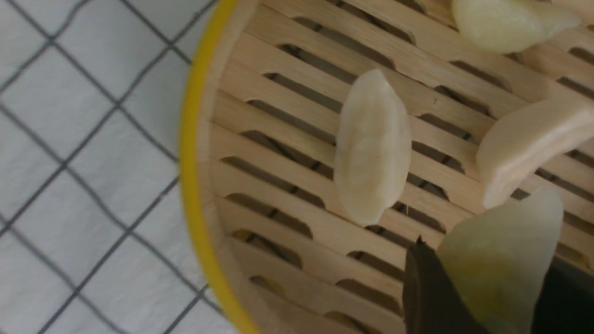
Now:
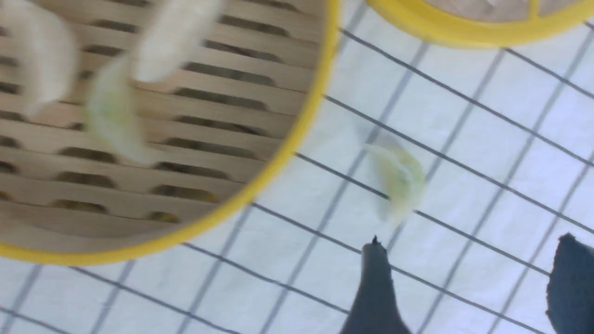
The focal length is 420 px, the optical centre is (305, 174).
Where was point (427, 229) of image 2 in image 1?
out of view
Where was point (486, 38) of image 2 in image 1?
out of view
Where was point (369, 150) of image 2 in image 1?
out of view
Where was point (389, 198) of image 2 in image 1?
out of view
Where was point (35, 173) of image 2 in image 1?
[316, 271]
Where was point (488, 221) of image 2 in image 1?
out of view
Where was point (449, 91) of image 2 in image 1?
out of view
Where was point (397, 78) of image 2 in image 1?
out of view
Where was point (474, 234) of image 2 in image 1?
out of view
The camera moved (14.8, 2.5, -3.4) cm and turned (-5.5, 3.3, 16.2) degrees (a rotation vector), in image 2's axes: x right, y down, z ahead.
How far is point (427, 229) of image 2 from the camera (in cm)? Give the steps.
In image 1: out of view, so can't triangulate
Depth ≈ 27.8 cm
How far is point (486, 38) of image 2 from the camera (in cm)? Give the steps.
In image 1: out of view, so can't triangulate
Depth ≈ 25.3 cm
